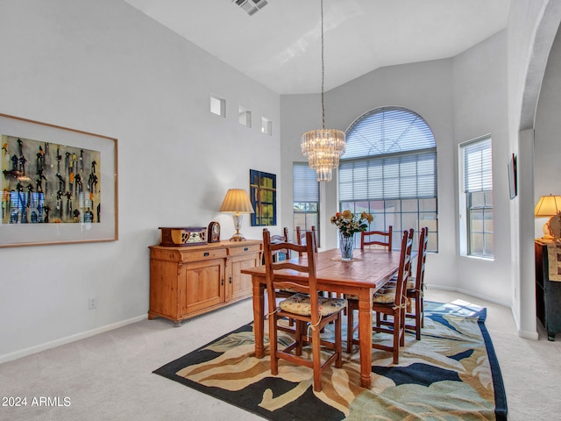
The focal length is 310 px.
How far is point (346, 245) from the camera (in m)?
3.189
